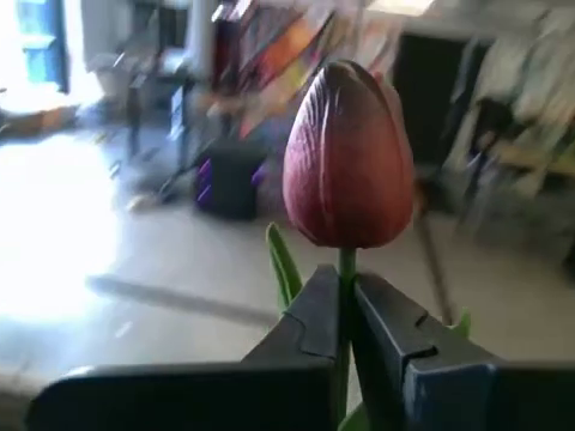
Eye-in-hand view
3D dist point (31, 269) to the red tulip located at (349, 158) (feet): 8.5
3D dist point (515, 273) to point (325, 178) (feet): 10.8
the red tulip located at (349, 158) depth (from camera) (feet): 0.3
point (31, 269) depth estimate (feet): 7.3
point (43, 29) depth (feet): 12.5
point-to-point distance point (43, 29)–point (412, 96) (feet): 13.3
